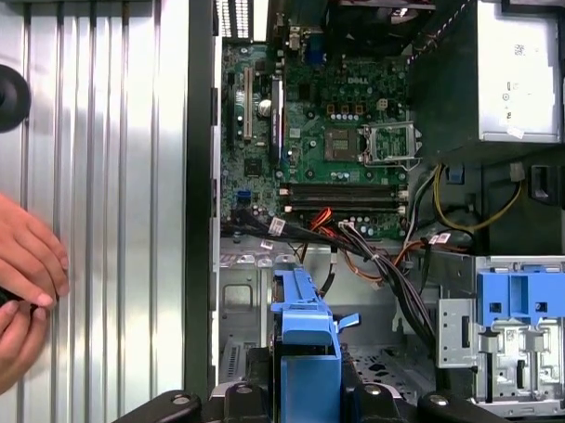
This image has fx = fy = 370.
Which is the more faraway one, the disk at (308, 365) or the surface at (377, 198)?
the surface at (377, 198)
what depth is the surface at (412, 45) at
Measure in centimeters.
45.1 cm
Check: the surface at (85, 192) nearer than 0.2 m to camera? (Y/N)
N
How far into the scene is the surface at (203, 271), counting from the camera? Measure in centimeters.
29.2 cm
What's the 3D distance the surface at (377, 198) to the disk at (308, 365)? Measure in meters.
0.360 m
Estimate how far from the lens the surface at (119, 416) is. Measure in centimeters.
44.6 cm
